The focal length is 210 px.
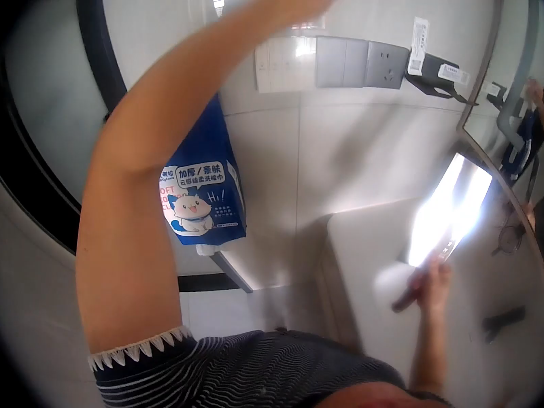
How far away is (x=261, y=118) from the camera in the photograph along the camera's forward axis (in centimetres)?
34.1

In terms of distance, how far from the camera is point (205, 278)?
129.0 cm

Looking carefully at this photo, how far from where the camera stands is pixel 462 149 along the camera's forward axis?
44.3cm

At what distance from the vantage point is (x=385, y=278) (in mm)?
465

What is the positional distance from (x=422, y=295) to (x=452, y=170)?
0.361m

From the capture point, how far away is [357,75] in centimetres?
26.3

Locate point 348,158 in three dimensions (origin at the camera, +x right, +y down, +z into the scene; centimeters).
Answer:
(17.0, -10.1, 43.8)

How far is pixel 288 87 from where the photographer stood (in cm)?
27.9

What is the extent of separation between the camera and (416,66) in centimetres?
24.9

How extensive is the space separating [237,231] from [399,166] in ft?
1.424

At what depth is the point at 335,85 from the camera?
0.274 m

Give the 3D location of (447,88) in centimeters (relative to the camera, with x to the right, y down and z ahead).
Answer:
(36.0, -24.1, 26.9)

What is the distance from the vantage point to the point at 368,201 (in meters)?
0.558

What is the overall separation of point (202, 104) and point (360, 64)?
247 mm

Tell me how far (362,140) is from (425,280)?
30.4 cm

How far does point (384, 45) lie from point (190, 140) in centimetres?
34.6

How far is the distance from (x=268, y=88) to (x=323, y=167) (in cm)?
23.5

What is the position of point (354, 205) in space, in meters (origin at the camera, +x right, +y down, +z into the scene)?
(0.232, 0.004, 0.565)
